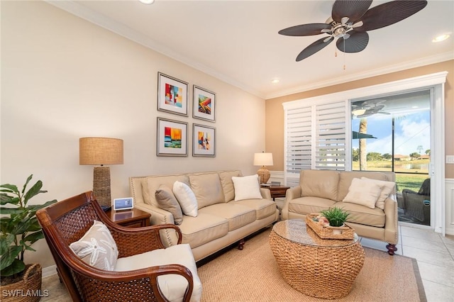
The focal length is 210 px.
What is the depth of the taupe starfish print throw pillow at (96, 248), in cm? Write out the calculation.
Edges: (83, 236), (115, 268)
Real size ~ 26.4 cm
Apparent size = sqrt((115 - 83)**2 + (268 - 236)**2) = 45 px
Distance from the camera = focal length * real size / apparent size = 210 * 26.4 / 45 = 123.2 cm
